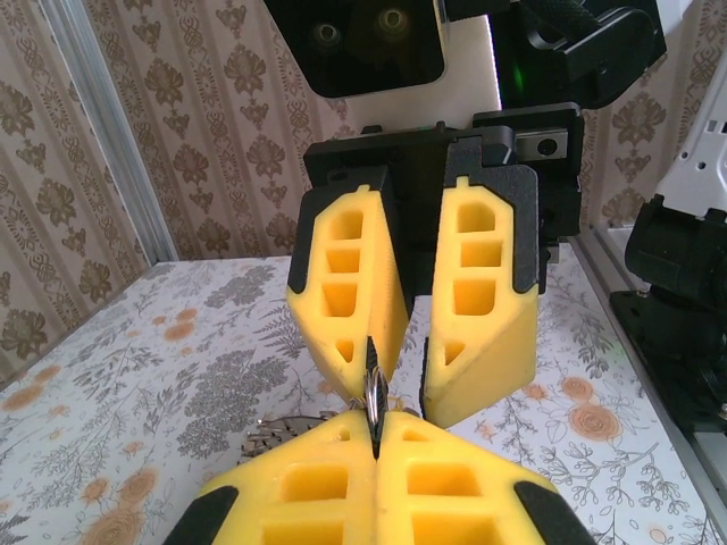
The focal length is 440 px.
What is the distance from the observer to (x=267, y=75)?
2.192ft

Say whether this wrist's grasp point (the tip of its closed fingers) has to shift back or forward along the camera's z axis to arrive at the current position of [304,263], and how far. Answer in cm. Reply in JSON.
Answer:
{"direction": "forward", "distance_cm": 3.3}

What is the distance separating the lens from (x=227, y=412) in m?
0.44

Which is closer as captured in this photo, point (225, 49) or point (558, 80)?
point (558, 80)

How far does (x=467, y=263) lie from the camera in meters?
0.12

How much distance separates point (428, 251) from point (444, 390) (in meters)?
0.08

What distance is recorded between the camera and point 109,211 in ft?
2.47

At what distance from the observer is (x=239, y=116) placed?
70.9 centimetres

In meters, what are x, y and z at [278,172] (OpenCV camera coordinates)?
(-0.149, -0.170, 0.744)

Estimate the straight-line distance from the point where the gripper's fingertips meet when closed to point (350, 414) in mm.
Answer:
10

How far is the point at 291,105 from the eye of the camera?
68.4cm

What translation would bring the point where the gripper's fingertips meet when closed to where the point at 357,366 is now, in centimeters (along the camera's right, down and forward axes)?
(-0.4, -1.2, 1.5)

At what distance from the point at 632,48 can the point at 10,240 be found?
2.344 ft

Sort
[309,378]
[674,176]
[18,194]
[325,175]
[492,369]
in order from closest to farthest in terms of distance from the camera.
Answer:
[492,369], [325,175], [674,176], [309,378], [18,194]

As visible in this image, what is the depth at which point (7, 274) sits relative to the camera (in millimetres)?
581

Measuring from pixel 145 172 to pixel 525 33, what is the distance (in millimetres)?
752

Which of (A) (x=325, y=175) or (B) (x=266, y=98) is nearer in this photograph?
(A) (x=325, y=175)

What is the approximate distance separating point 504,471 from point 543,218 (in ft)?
0.35

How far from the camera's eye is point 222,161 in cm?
75.3

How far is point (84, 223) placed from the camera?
70.3 centimetres

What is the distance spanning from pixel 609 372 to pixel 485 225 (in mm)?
374

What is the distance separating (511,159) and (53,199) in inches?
28.80

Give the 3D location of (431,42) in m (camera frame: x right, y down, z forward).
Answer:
(0.017, -0.062, 0.119)

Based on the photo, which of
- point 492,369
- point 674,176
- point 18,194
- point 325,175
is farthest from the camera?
point 18,194

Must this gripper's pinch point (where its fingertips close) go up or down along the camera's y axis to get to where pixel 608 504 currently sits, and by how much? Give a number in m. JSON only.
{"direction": "down", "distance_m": 0.130}

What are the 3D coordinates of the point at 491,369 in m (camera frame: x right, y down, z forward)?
(0.030, 0.023, 0.107)

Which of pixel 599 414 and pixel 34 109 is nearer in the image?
pixel 599 414
